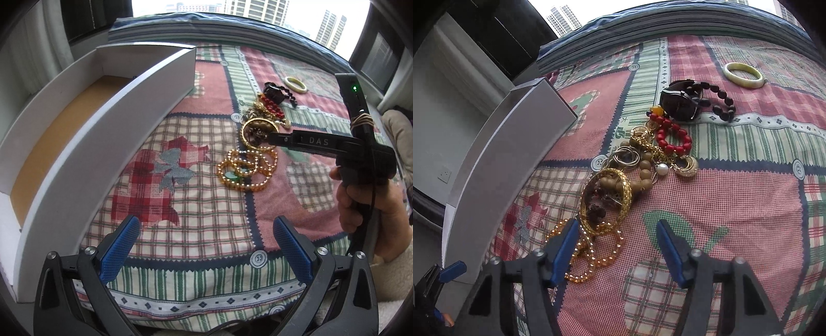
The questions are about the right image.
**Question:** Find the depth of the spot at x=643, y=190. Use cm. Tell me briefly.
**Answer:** Roughly 14.4cm from the viewpoint.

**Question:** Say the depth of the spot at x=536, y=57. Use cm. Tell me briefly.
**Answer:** Estimated at 56.4cm.

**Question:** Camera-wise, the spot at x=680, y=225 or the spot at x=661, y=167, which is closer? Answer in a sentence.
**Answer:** The spot at x=680, y=225 is nearer.

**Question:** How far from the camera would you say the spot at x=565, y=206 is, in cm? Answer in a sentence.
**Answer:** The camera is 18.6cm from the spot at x=565, y=206.

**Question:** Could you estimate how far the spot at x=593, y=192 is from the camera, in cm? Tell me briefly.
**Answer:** Depth: 17.1cm.

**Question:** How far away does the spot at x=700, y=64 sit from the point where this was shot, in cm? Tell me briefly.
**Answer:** 21.1cm.

